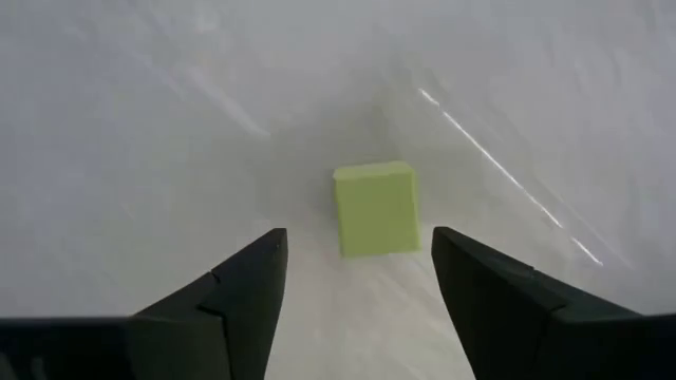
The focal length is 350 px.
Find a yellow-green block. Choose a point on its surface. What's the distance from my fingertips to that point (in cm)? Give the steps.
Where the fingertips would meet: pixel (368, 246), depth ≈ 10.9 cm
Yellow-green block: pixel (376, 207), depth ≈ 12.7 cm
Forward = object depth - fingertip depth = 12.7 - 10.9 = 1.8 cm
Right of the fingertips ≈ 0.5 cm
Down from the fingertips ≈ -1.1 cm
Straight-line distance = √(forward² + right² + down²) = √(1.8² + 0.5² + (-1.1)²) = 2.2 cm
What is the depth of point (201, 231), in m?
0.169
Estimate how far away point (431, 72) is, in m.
0.147
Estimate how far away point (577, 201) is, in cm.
15.2
